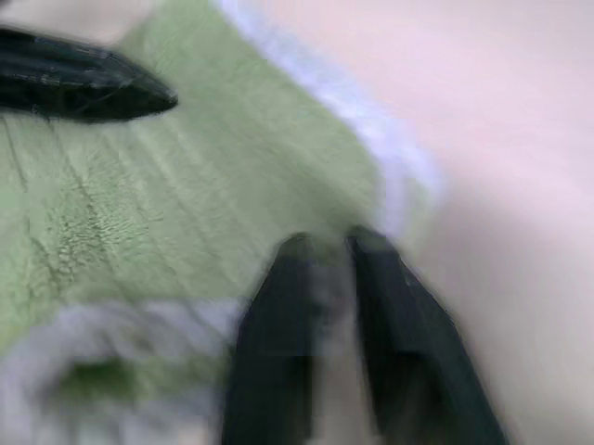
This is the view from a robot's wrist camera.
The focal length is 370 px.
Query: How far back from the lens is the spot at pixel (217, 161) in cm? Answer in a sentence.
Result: The camera is 12.4 cm from the spot at pixel (217, 161).
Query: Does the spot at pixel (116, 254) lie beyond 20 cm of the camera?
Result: No
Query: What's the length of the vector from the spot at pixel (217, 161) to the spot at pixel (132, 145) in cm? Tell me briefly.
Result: Roughly 3.4 cm in a straight line.
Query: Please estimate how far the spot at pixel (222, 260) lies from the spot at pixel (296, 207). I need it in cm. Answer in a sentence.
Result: The distance is about 2.8 cm.
